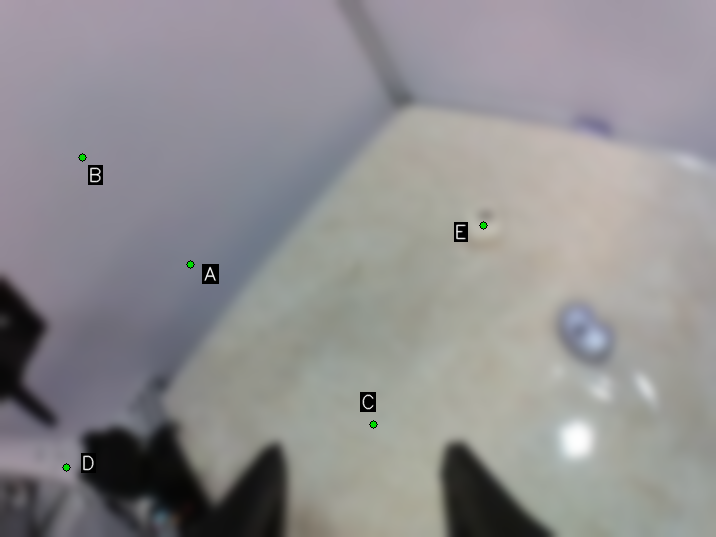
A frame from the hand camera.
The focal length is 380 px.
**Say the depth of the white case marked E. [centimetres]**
42.8 centimeters

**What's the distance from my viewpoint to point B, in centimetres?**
41.3 centimeters

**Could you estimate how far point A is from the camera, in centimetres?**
58.5 centimeters

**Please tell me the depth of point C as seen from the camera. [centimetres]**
38.3 centimeters

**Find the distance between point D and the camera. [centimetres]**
31.7 centimeters

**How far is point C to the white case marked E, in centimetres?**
25.6 centimeters

